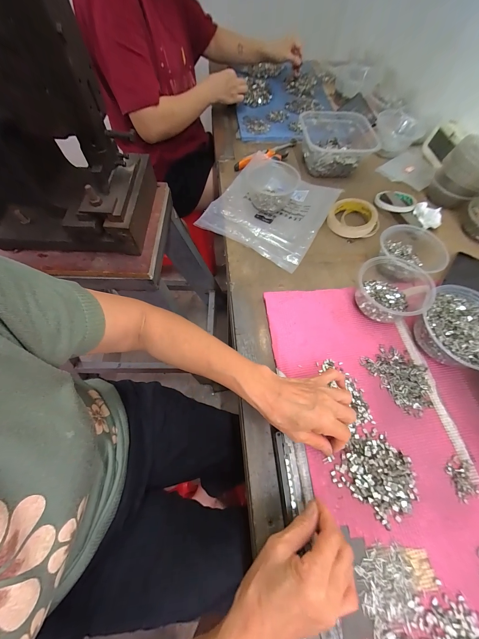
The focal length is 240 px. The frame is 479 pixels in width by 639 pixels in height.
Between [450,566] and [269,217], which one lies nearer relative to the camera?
[450,566]

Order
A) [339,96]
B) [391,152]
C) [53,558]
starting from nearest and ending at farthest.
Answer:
[53,558] < [391,152] < [339,96]

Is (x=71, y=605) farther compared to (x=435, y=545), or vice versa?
(x=71, y=605)

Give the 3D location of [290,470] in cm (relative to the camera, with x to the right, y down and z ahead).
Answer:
(6.3, 18.5, 29.7)

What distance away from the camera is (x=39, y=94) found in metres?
0.322

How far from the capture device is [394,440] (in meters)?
0.335

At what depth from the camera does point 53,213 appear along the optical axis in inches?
19.46

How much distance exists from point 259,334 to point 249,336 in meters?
0.018

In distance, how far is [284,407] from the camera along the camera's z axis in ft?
0.937

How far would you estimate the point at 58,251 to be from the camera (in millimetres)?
506

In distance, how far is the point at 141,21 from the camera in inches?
20.64

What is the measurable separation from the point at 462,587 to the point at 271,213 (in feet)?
2.037

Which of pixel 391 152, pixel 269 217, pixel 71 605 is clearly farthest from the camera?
pixel 391 152

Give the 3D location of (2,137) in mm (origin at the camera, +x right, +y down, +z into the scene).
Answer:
(-361, -277, 369)

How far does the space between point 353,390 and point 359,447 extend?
74 millimetres

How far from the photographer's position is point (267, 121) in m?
0.700

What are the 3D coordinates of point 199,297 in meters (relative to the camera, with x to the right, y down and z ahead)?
(-0.197, -0.109, 1.190)

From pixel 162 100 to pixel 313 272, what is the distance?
55.4cm

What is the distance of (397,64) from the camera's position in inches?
30.45

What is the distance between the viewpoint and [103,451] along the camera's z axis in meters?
0.340

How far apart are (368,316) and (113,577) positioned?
1.758 ft

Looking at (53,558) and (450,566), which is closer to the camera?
(53,558)

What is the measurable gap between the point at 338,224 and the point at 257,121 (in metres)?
0.408
